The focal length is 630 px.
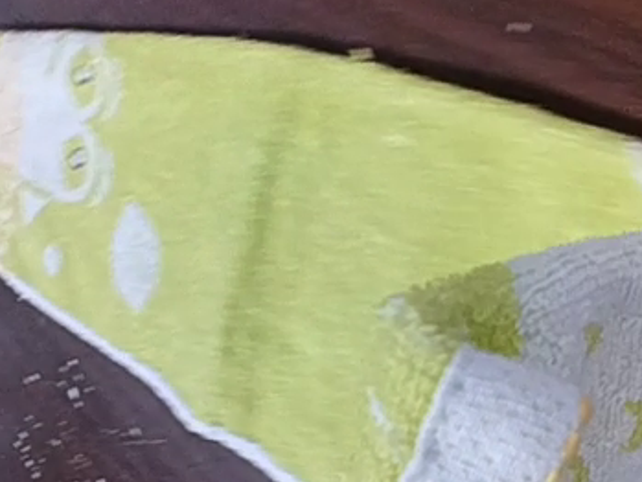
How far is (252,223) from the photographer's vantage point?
19.3 centimetres

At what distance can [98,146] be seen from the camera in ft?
0.79

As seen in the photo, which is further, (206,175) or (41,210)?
(41,210)

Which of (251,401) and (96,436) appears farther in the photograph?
(96,436)

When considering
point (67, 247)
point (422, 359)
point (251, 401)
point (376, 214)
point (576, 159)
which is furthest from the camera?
point (67, 247)

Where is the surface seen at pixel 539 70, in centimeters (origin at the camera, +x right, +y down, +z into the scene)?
(5.2, -4.2, 14.2)

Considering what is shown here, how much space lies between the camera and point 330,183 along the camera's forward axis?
174 millimetres

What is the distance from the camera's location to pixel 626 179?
12.7 cm

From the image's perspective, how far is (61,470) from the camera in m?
0.30

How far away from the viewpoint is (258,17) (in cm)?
19.3

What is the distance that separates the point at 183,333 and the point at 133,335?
0.03 m

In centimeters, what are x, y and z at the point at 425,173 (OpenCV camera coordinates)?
(2.6, -1.7, 15.7)

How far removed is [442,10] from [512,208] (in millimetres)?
57

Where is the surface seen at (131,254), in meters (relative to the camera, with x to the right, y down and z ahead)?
(-0.072, 0.004, 0.231)

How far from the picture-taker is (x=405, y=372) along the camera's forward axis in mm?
75

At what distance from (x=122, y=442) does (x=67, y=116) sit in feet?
0.47

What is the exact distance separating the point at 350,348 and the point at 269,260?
0.124 ft

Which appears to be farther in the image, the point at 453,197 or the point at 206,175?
the point at 206,175

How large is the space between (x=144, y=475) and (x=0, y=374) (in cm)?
13.9

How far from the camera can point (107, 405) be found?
26.0 cm

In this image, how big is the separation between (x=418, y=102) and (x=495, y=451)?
108 mm

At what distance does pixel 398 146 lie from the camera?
16.1cm

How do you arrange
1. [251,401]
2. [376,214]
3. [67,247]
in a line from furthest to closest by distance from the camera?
[67,247], [251,401], [376,214]
